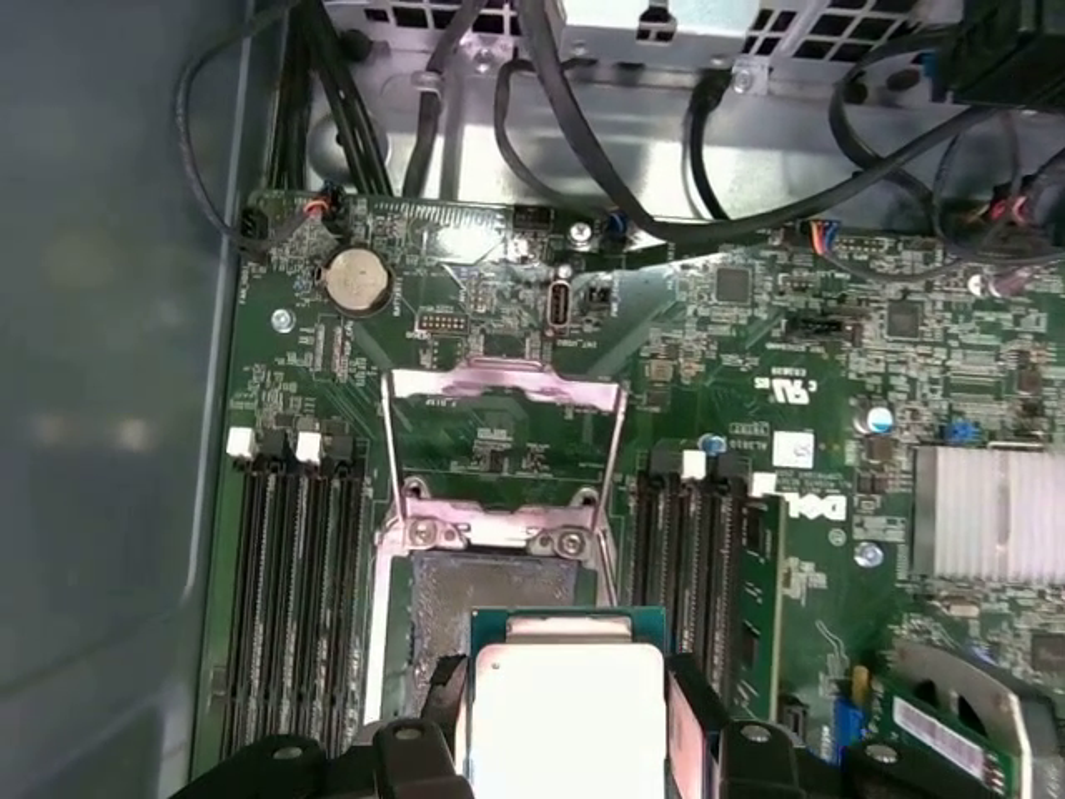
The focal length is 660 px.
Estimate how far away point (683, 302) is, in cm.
21.9
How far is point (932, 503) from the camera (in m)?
0.207
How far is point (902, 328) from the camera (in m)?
0.218
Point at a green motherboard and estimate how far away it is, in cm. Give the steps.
Position in the image: (744, 358)
Edges: (220, 486), (914, 486)
Apparent size = 914 - 220 = 694 px
Physical size ≈ 22.5 cm
Depth = focal length · physical size / apparent size = 660 · 22.5 / 694 = 21.4 cm
